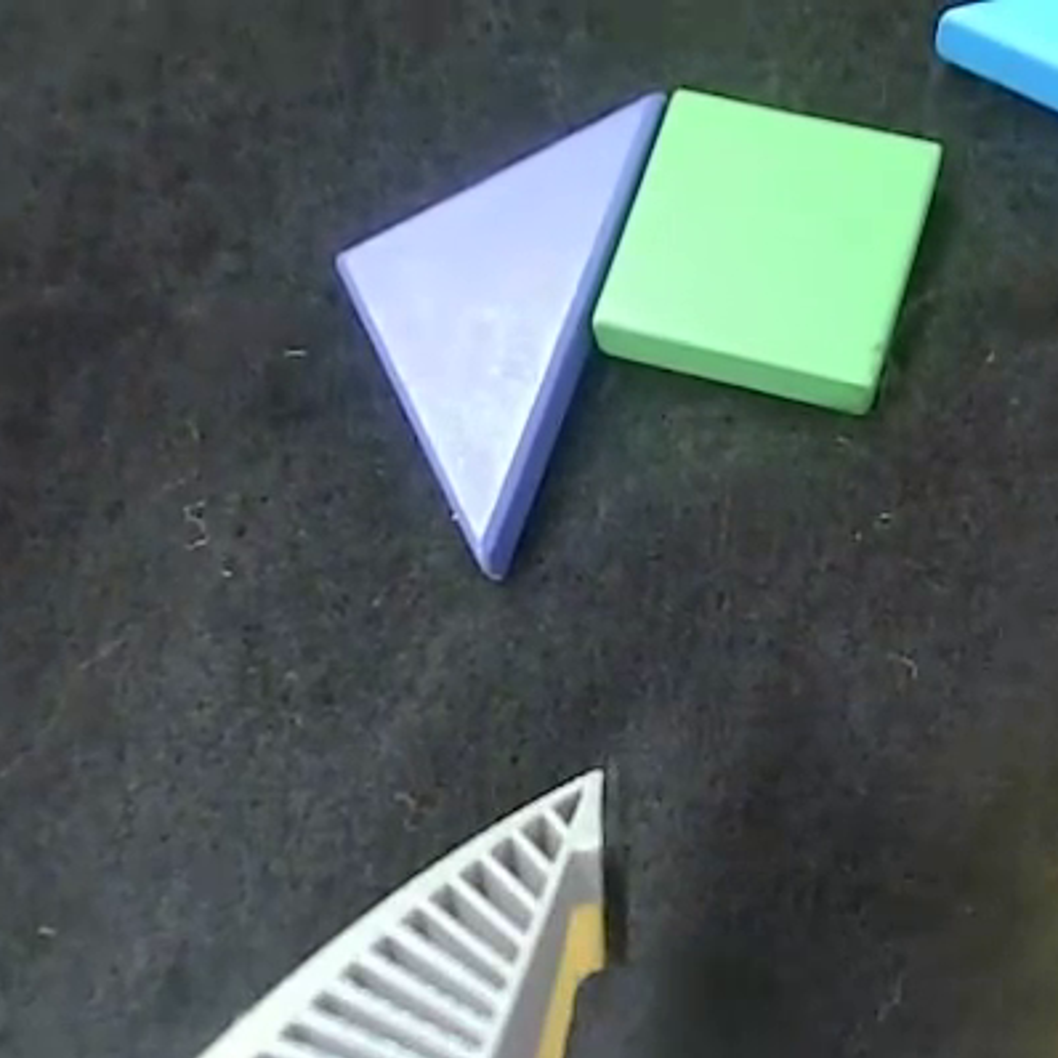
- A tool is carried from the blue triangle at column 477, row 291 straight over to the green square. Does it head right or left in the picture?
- right
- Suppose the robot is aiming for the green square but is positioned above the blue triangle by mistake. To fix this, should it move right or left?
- right
